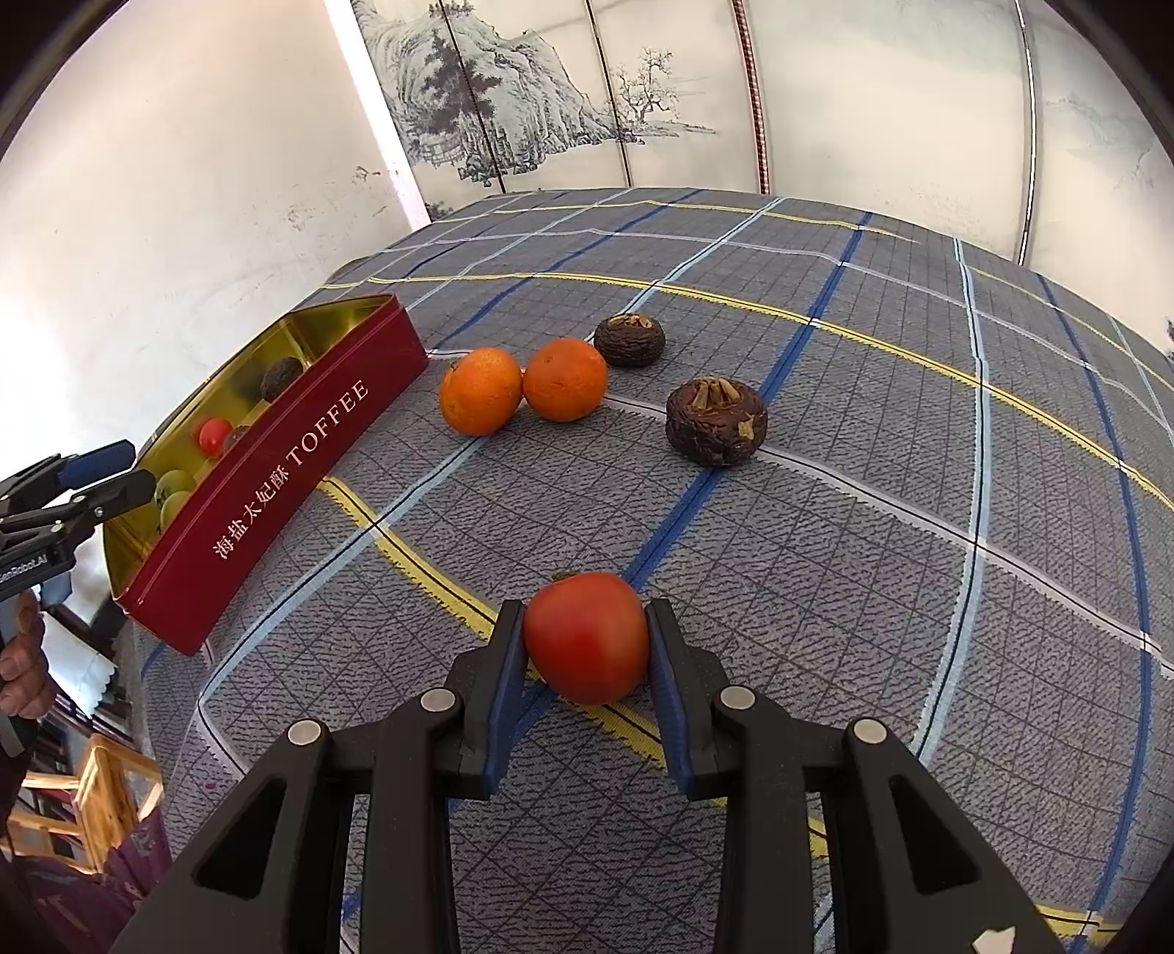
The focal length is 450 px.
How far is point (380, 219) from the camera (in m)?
1.454
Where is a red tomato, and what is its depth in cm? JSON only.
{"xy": [587, 637], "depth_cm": 10.2}
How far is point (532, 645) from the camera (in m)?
0.108
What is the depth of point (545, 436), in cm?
19.2
